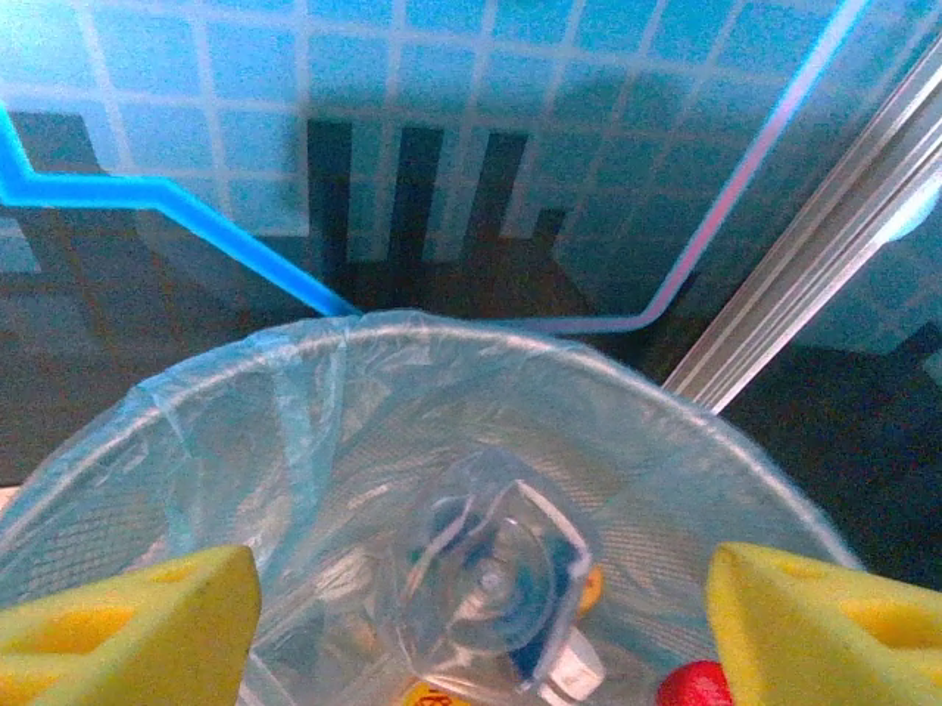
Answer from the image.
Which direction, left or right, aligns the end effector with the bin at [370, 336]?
Going by the photo, left.

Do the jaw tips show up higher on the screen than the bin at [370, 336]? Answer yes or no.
No.

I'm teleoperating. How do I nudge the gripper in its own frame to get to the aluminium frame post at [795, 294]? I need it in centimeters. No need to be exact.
Shift 22 centimeters right, 6 centimeters down and 30 centimeters forward.

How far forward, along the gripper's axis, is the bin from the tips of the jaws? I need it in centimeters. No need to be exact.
About 11 centimeters, forward only.

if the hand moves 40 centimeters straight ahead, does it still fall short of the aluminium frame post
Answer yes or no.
No

